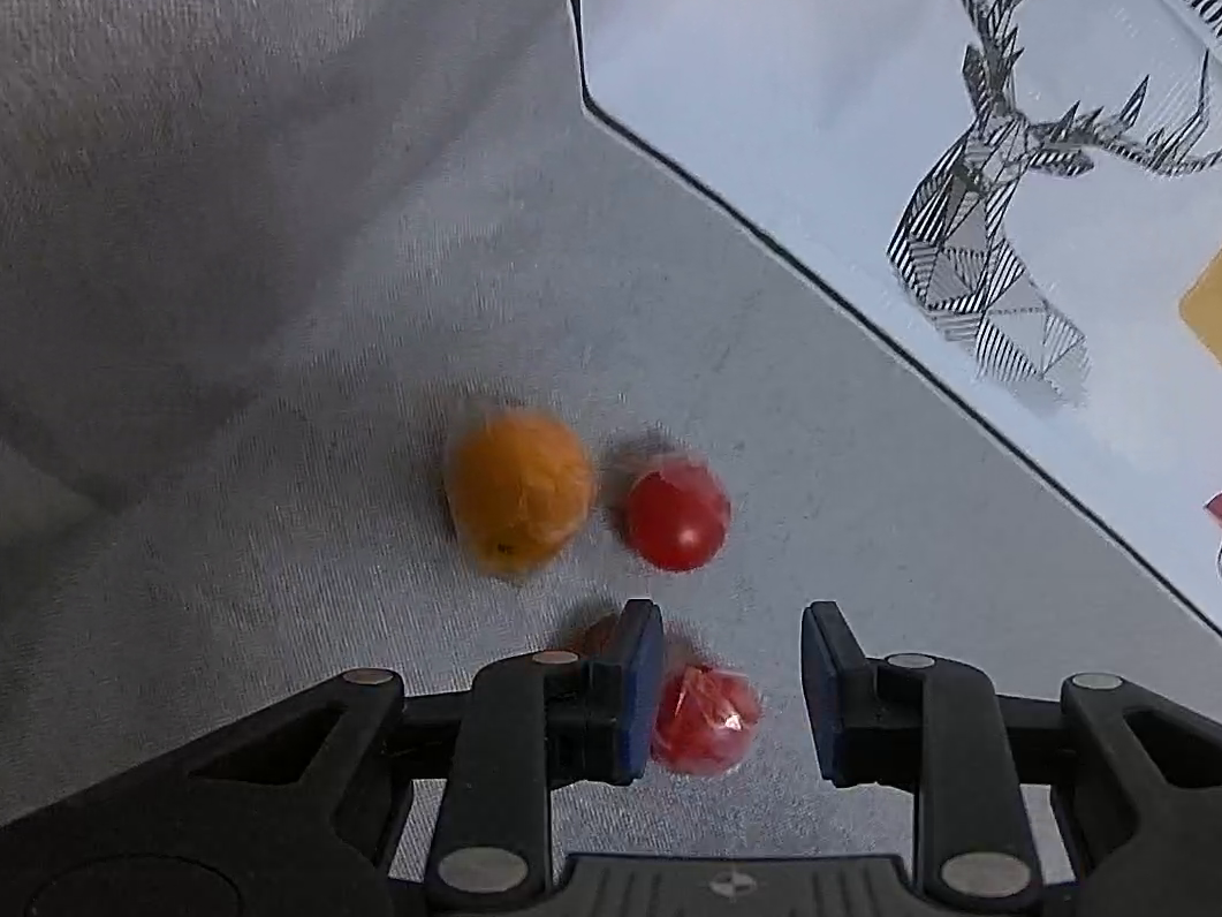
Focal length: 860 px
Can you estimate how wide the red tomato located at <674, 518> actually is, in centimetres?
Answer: ~3.2 cm.
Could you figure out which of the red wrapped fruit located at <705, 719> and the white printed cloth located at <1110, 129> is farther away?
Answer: The white printed cloth.
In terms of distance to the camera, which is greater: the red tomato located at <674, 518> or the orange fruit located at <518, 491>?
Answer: The red tomato.
